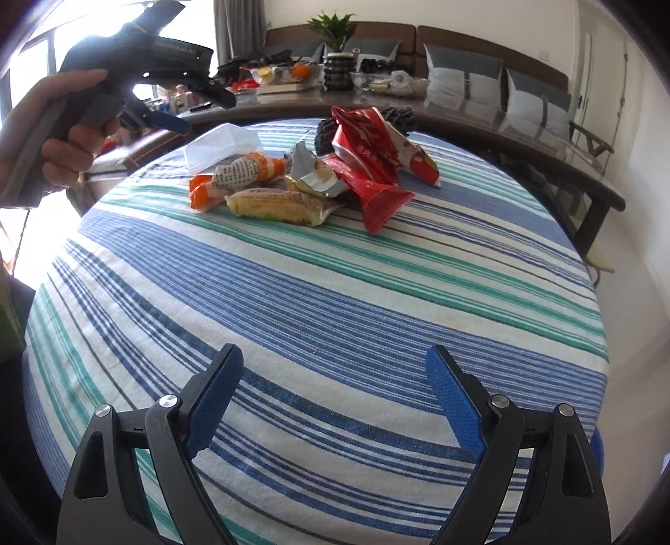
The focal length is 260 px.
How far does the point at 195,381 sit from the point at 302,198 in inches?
6.00

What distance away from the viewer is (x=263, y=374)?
0.121m

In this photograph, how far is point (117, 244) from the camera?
197mm

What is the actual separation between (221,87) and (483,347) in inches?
11.29

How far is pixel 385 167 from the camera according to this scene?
23.2 centimetres

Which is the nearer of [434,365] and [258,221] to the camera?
[434,365]

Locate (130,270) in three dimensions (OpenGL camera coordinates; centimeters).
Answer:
(-17.2, 0.6, -17.1)

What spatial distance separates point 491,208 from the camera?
235 mm

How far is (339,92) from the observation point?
0.626 metres

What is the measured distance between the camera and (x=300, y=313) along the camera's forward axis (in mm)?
146

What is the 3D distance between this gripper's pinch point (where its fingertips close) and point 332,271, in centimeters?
5.7

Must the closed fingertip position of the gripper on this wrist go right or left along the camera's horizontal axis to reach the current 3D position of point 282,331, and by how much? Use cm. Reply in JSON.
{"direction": "left", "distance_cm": 2.8}

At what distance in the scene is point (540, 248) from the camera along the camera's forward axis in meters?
0.192

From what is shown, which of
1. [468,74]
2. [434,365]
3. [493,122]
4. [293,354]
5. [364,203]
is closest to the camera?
[434,365]

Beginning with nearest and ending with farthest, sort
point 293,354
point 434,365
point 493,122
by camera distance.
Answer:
point 434,365 < point 293,354 < point 493,122

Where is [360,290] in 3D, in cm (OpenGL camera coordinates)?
(1.7, -0.8, -15.9)

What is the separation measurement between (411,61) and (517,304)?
208.7 centimetres

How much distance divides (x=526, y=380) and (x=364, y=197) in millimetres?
167

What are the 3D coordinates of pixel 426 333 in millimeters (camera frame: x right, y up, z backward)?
(54, -32, -137)

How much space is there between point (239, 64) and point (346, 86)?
56.35 inches

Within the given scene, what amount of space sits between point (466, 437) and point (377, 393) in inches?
2.14

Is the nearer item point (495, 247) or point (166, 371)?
point (166, 371)

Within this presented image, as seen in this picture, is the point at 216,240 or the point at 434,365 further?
the point at 216,240

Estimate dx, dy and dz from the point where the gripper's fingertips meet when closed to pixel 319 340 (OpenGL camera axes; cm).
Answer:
(-0.8, 0.3, -0.6)

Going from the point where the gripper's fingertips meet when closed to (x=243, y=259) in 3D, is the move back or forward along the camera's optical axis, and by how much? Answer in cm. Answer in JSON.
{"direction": "forward", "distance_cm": 4.9}

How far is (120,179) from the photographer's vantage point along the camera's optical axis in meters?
0.659

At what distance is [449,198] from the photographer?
0.242 meters
